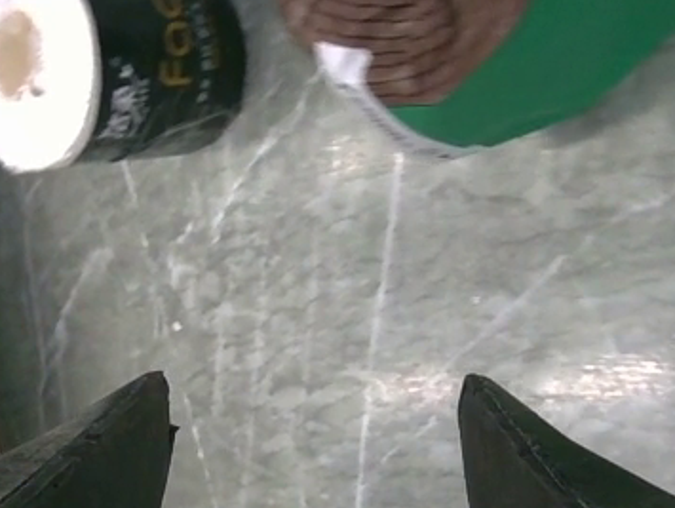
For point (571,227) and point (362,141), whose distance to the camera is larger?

Point (362,141)

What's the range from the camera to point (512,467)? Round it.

0.10 m

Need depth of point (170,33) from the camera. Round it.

0.34 m

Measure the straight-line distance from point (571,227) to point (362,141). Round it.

0.11 m

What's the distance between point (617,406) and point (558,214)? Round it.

0.09 m

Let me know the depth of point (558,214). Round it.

0.31 m

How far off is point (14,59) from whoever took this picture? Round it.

0.33 m

